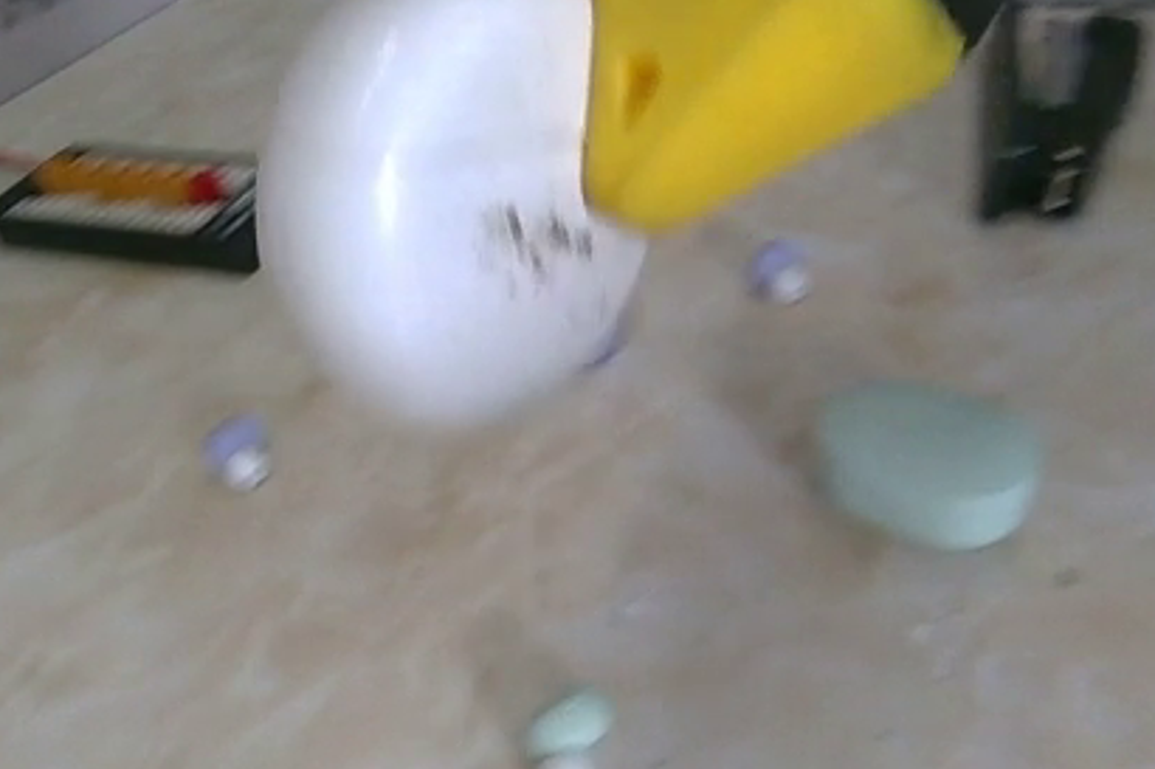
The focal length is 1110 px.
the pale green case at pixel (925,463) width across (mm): 55
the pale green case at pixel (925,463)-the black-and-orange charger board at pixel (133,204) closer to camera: pale green case
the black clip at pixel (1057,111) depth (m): 0.410
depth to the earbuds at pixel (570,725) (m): 0.258
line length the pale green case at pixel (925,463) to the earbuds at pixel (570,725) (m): 0.117
